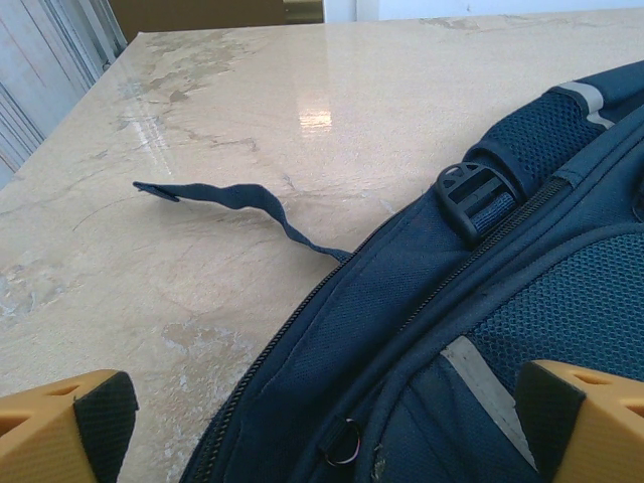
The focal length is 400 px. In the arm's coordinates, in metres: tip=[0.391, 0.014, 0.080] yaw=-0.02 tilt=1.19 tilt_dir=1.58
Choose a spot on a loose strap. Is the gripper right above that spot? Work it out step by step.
Loose strap: at (237, 202)
Spot straight below the gripper: (340, 460)
Error right in the image: about -0.056 m
Error up in the image: about 0.133 m
Image right, in the arm's axes = (cos(yaw), sin(yaw)) = (cos(-0.02), sin(-0.02)) = (1.000, -0.020)
Image up, in the arm's axes = (-sin(yaw), cos(yaw)) = (0.020, 1.000)
Move = error right * image right + error up * image up = -0.056 * (1.000, -0.020) + 0.133 * (0.020, 1.000) = (-0.053, 0.134) m
Target = tip + move = (0.391, 0.014) + (-0.053, 0.134) = (0.338, 0.148) m
Length of the move = sqrt((-0.053)^2 + 0.134^2) = 0.144 m
Lined up (within 0.02 m)? 0.144 >= 0.02, so no
